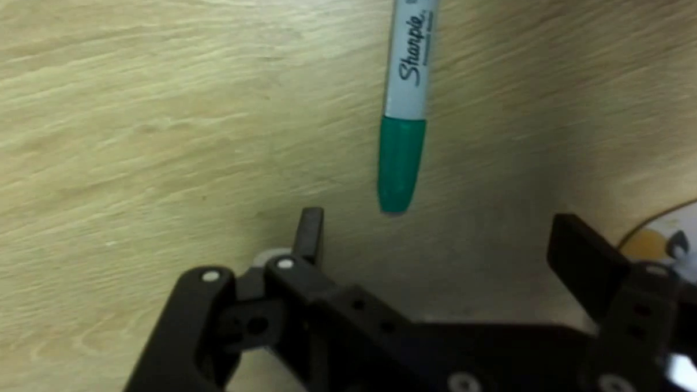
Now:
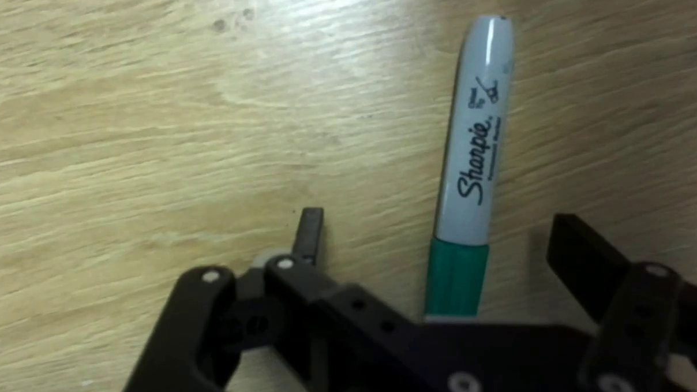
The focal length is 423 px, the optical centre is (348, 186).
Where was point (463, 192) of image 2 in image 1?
[403, 76]
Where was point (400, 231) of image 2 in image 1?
[355, 113]
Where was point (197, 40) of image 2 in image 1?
out of view
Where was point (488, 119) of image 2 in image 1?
[422, 13]
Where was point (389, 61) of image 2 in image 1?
out of view
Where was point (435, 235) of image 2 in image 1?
[384, 114]
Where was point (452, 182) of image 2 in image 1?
[395, 68]
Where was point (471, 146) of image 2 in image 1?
[409, 36]
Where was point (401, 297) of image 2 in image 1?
[360, 168]
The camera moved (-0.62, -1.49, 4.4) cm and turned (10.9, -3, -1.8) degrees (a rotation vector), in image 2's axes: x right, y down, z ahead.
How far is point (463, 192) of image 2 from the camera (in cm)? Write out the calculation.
Match in image 1: (403, 76)
Lens distortion: small
Without the rotation = (403, 76) rotated by (-10.9, 3, 1.8) degrees = (426, 160)
Shift in x = 426 - 463 = -37 px
Pixels from centre = 426 - 348 = 78 px
Depth = (focal length × move right - pixels from centre × move ahead) / shift = (423 × (-0.62) - 78 × 4.4) / (-37) = (-262.26 - 343.2) / (-37) = -605.46 / (-37) = 16.4 cm
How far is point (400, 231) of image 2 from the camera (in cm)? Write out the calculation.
Match in image 1: (355, 113)
Lens distortion: small
Without the rotation = (355, 113) rotated by (-10.9, 3, 1.8) degrees = (378, 195)
Shift in y = 195 - 231 = -36 px
Pixels from centre = 195 - 186 = 9 px
Depth = (focal length × move down - pixels from centre × move ahead) / shift = (423 × (-1.49) - 9 × 4.4) / (-36) = (-630.27 - 39.6) / (-36) = -669.87 / (-36) = 18.6 cm
